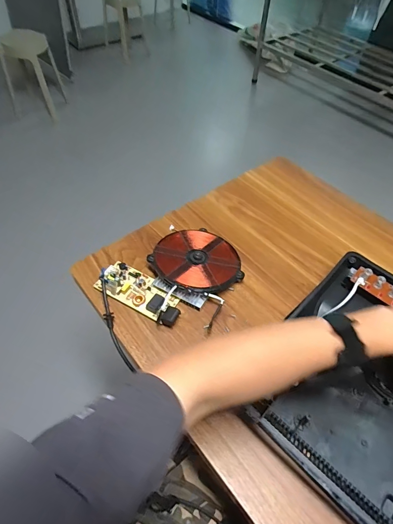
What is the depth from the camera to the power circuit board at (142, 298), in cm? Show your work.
Edges: (101, 271), (180, 314)
Physical size across the view ≈ 15.2 cm
Size in the image = √((180 − 101)² + (314 − 271)²) = 90 px
Focal length ≈ 330 px
Depth = focal length × physical size / size in the image = 330 × 15.2 / 90 = 55.7 cm
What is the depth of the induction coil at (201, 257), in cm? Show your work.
Edges: (154, 247), (244, 275)
Physical size across the view ≈ 17.2 cm
Size in the image = √((244 − 154)² + (275 − 247)²) = 94 px
Depth = focal length × physical size / size in the image = 330 × 17.2 / 94 = 60.4 cm
